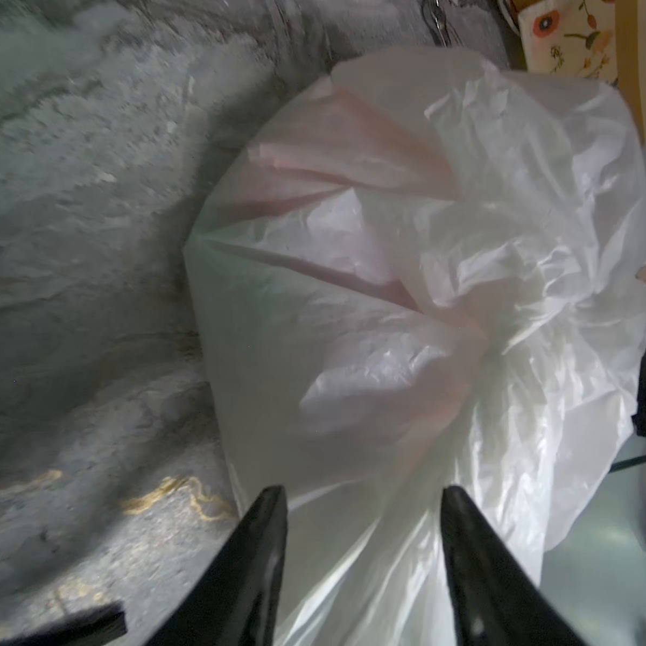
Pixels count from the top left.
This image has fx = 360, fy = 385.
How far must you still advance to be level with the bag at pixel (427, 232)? In the gripper's forward direction, the gap from the tips to the bag at pixel (427, 232) measures 6.2 cm.
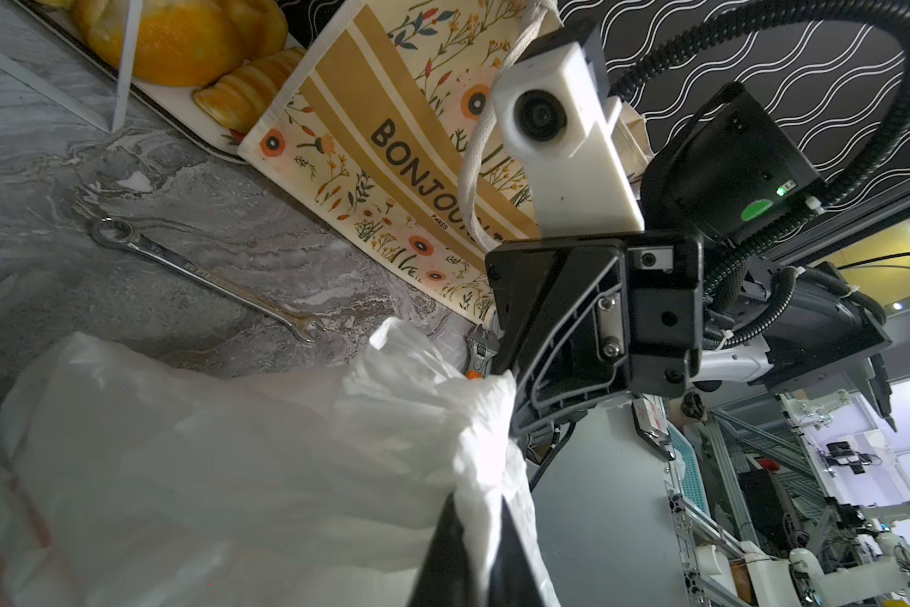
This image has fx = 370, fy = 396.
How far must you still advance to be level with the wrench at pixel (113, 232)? In the gripper's forward direction, the gap from the tips to the wrench at pixel (113, 232) measures 21.3 cm.
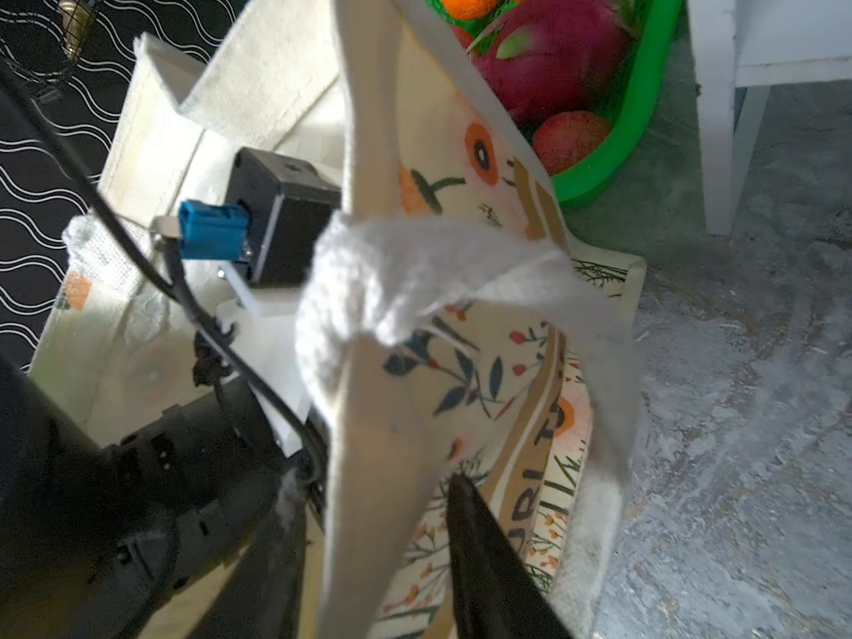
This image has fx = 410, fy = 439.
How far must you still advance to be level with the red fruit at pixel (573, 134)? In the gripper's forward direction, the gap from the tips to the red fruit at pixel (573, 134) measures 23.2 cm.
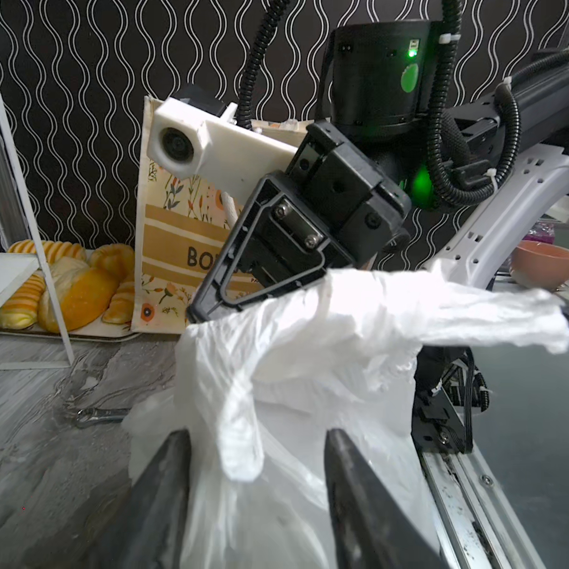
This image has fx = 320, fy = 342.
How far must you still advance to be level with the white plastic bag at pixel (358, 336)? In the gripper's forward direction, the gap from the tips to the white plastic bag at pixel (358, 336) measures 2.5 cm.
